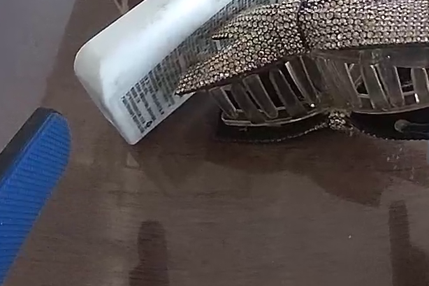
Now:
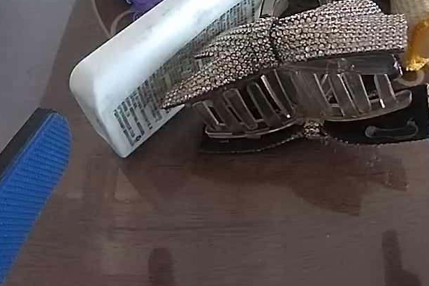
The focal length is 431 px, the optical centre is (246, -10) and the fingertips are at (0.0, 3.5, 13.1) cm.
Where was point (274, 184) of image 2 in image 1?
[294, 174]
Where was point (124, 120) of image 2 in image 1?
[133, 106]
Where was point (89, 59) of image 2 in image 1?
[96, 40]
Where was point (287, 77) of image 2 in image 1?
[314, 64]
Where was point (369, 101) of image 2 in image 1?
[402, 94]
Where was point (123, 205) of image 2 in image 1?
[132, 197]
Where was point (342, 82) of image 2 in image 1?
[375, 73]
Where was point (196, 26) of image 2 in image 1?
[215, 3]
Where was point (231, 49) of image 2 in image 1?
[253, 33]
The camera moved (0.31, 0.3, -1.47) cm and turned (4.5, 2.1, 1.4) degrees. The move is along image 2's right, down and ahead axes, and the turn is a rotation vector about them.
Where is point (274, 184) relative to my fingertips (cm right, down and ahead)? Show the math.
Same point in image 1: (294, 174)
Lens distortion: significant, but it mostly cancels in the depth
With the camera's turn undone = (294, 174) rotated by (-4.5, -2.1, -1.4) degrees = (285, 214)
Disparity in y = 214 - 184 = 30 px
Pixels from centre = 214 - (-10) = 224 px
Depth = (focal length × move down - pixels from centre × move ahead) / disparity = (431 × 0.3 - 224 × (-1.47)) / 30 = (129.3 - (-329.28)) / 30 = 458.58 / 30 = 15.3 cm
Right of the camera ≈ 1.1 cm
Down from the camera ≈ 7.4 cm
From the fingertips = (right, down, depth) - fingertips = (1.1, 7.4, 15.3) - (0.0, 3.5, 13.1) = (1.1, 3.9, 2.2) cm
Between the fingers? no
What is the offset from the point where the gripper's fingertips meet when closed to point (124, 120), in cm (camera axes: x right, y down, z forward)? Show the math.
Same point in image 1: (133, 106)
Lens distortion: too large to triangulate
Depth by eye ≈ 14.1 cm
Right of the camera ≈ -4.3 cm
Down from the camera ≈ 4.5 cm
From the fingertips = (right, down, depth) - fingertips = (-4.3, 4.5, 14.1) - (0.0, 3.5, 13.1) = (-4.3, 1.0, 1.0) cm
Between the fingers? maybe
